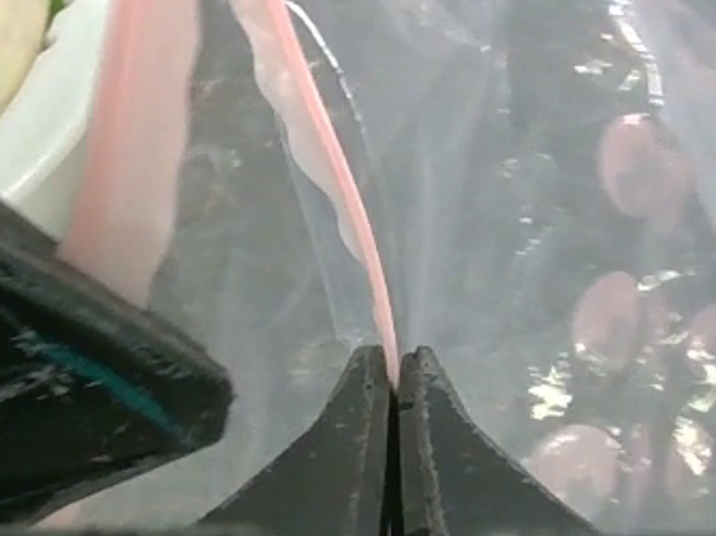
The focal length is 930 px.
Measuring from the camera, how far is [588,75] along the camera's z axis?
38.7 centimetres

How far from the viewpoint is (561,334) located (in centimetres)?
35.6

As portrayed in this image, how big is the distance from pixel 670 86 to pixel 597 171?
5.6 cm

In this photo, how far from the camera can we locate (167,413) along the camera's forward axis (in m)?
0.135

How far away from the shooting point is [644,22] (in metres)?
0.400

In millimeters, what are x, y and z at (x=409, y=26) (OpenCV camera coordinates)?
(22, -102, 388)

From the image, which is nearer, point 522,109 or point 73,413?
point 73,413

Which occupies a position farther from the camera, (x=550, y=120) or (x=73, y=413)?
(x=550, y=120)

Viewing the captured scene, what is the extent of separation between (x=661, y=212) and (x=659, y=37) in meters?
0.084

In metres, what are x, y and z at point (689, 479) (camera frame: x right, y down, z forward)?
(0.126, 0.080, 0.345)

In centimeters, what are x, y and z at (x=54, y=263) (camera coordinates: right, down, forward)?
(-3.7, -0.1, 11.6)

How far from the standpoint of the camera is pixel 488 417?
34.5 cm

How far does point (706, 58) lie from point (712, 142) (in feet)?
0.137

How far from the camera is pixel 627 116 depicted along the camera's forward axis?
1.254 ft

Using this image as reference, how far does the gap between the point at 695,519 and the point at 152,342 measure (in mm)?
277

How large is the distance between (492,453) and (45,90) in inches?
6.16

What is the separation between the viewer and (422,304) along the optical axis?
358mm

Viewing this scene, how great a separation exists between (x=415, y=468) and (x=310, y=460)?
1.1 centimetres

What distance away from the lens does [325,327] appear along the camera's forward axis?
1.166 feet

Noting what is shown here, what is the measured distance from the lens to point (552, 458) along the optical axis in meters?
0.341
